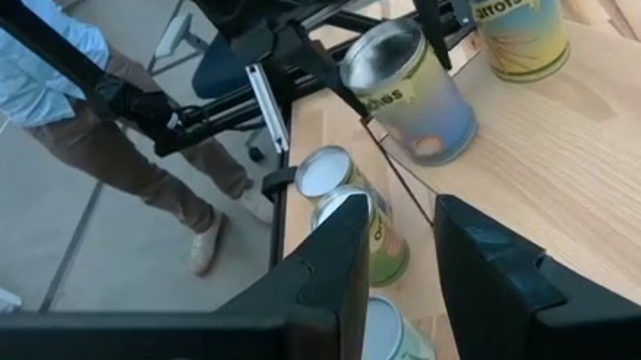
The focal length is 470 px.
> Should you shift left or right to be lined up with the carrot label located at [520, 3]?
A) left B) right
B)
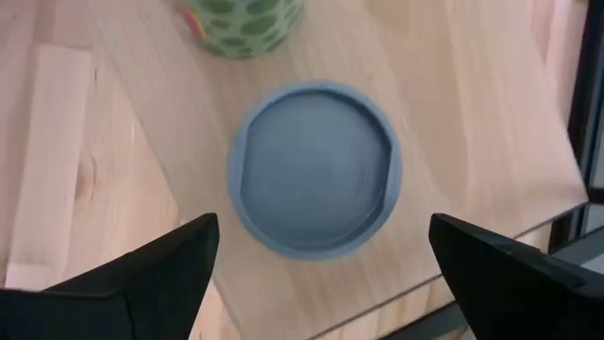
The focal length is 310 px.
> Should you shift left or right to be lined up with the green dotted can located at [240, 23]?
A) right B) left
B)
